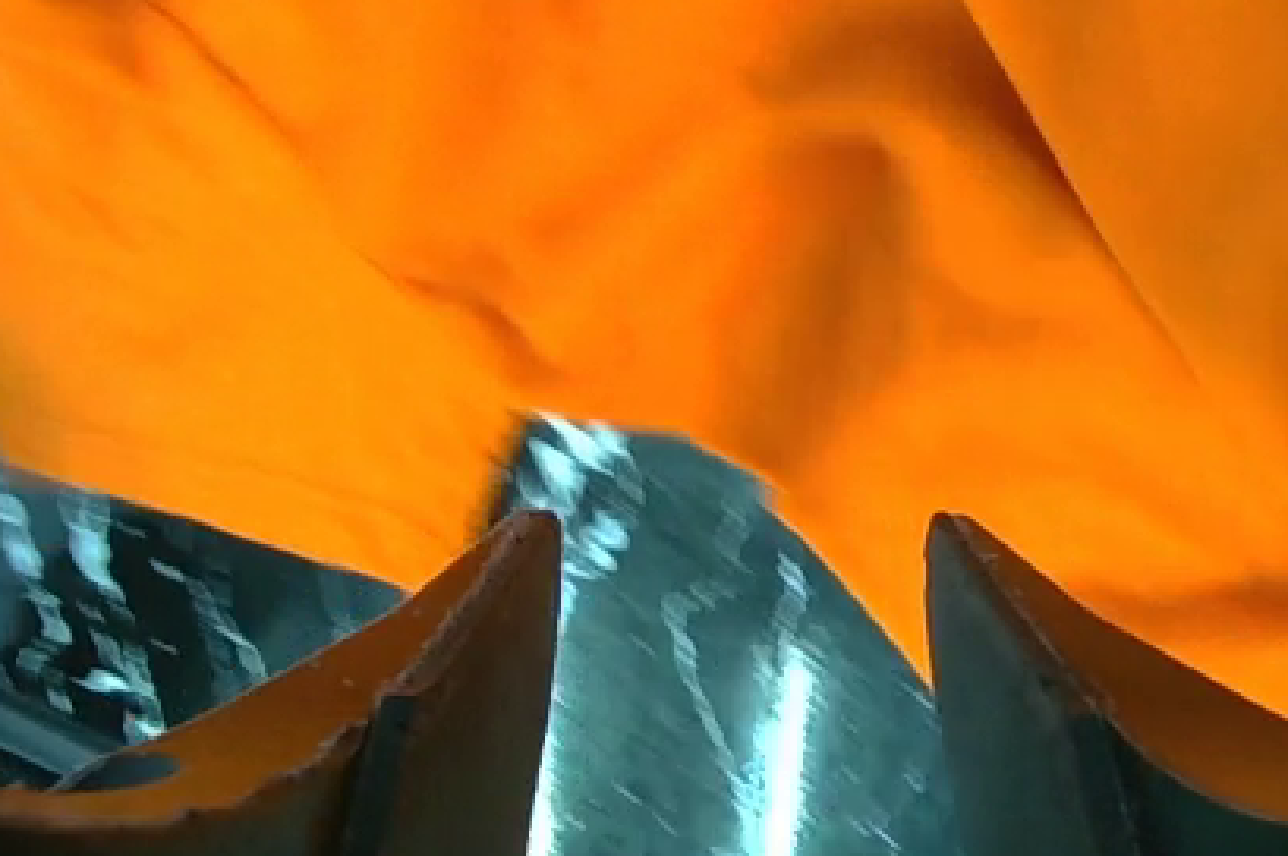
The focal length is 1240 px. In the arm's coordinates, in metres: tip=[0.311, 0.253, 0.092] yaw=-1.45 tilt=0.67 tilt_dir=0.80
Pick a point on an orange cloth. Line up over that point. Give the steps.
Orange cloth: pixel (1113, 86)
Spot straight below the gripper: (914, 374)
Offset right in the image ≈ 0.029 m
Offset up in the image ≈ 0.049 m
Image right, in the arm's axes = (cos(yaw), sin(yaw)) = (cos(-1.45), sin(-1.45)) = (0.121, -0.993)
Image up, in the arm's axes = (-sin(yaw), cos(yaw)) = (0.993, 0.121)
Move = offset right × image right + offset up × image up = 0.029 × (0.121, -0.993) + 0.049 × (0.993, 0.121) = (0.052, -0.023) m
Target = tip + move = (0.311, 0.253) + (0.052, -0.023) = (0.363, 0.230) m
Length of the move = √(0.052² + (-0.023)²) = 0.057 m
Lined up before moving (within 0.02 m)? 0.057 ≥ 0.02, so no
